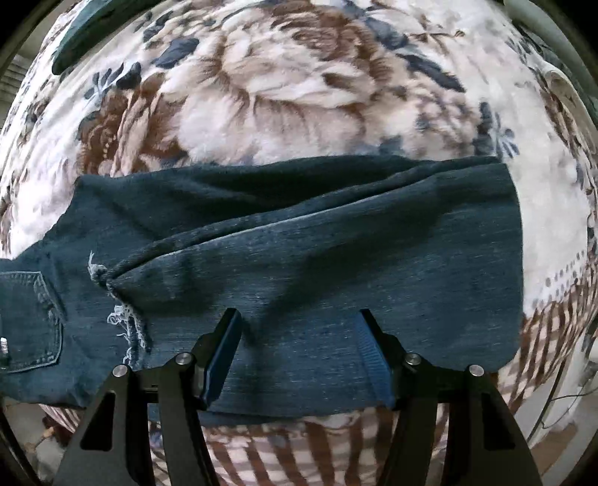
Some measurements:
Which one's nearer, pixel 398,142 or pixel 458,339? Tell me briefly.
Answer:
Looks like pixel 458,339.
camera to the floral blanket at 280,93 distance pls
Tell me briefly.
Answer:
168 millimeters from the camera.
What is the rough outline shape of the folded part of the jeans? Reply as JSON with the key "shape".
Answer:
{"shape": "roughly rectangular"}
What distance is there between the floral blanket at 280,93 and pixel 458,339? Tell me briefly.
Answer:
Around 246 millimeters.
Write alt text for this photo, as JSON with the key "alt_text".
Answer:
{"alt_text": "A robot gripper above folded dark blue denim on patterned fabric."}
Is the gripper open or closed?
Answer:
The gripper is open.
